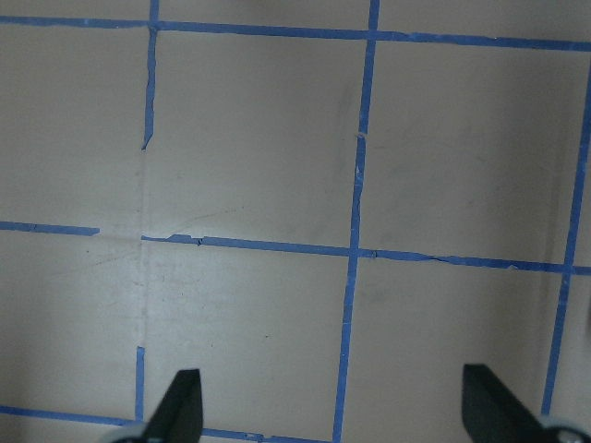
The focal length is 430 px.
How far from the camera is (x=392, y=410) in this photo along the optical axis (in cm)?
51.2

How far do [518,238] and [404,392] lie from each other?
0.725ft

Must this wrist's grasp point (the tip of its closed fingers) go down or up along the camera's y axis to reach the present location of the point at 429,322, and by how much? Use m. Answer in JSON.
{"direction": "down", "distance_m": 0.059}

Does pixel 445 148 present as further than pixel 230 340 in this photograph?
No

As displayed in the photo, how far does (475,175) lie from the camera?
1.558 feet

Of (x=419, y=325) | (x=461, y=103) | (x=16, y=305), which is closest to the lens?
(x=461, y=103)

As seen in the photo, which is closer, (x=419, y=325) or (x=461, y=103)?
(x=461, y=103)

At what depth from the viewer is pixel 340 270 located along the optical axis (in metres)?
0.497

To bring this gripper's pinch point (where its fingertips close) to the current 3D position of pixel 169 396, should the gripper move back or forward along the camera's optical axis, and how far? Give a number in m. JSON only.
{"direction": "back", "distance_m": 0.035}

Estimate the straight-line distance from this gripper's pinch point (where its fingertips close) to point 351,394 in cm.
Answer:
38.7

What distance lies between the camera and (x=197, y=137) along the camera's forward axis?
49.2cm

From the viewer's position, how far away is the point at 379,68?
18.48 inches

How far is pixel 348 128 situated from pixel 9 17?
0.412m

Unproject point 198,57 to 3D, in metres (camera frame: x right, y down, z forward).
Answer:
(-0.111, -0.184, 0.482)

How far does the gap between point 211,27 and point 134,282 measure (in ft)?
1.015

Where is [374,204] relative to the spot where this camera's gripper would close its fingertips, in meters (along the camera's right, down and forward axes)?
(0.075, -0.077, 0.326)

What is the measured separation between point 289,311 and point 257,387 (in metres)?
0.103

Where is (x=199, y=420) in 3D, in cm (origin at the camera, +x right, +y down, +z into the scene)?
(-3.2, 6.6, 14.3)

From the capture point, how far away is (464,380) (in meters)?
0.142

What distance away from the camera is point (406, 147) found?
1.564 ft

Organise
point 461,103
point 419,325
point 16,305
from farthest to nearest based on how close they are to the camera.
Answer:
point 16,305, point 419,325, point 461,103

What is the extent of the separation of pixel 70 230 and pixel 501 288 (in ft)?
1.669

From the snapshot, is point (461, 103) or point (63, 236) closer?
point (461, 103)

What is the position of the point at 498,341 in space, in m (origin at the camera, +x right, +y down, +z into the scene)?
(0.231, 0.139, 0.494)

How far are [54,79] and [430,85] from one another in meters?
0.429

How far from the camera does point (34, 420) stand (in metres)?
0.547

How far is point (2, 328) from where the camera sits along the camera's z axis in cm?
53.6
